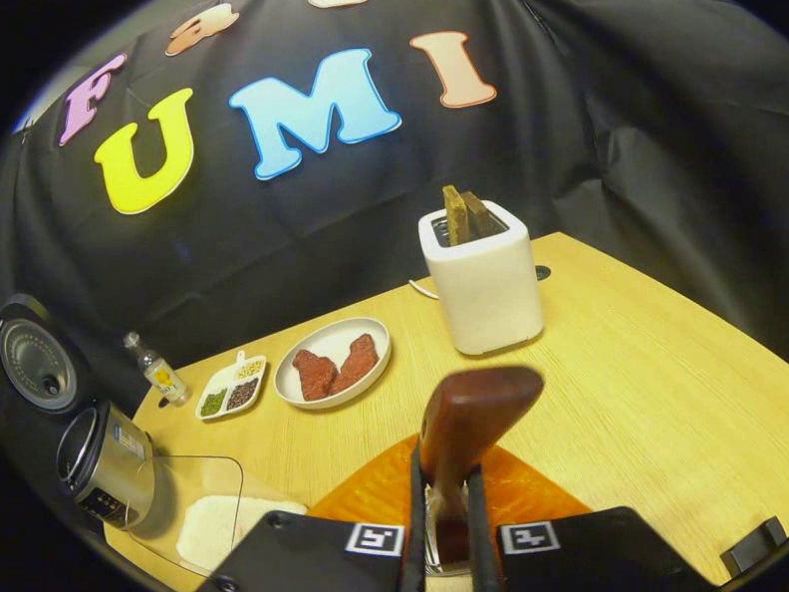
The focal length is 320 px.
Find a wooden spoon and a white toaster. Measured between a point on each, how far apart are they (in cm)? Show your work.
Wooden spoon: pixel (472, 417), depth ≈ 7.6 cm
White toaster: pixel (484, 277), depth ≈ 33.8 cm
Difference across the image ≈ 7.3 cm
Depth difference = 33.8 - 7.6 = 26.2 cm
Distance = sqrt(difference across the image^2 + depth difference^2) = sqrt(7.3^2 + 26.2^2) = 27.2 cm
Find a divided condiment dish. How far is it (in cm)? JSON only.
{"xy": [233, 387], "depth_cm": 46.9}
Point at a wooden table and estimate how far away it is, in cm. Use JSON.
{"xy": [678, 397], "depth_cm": 24.3}
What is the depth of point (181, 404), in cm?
47.0
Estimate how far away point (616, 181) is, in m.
0.689
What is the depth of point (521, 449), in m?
0.262
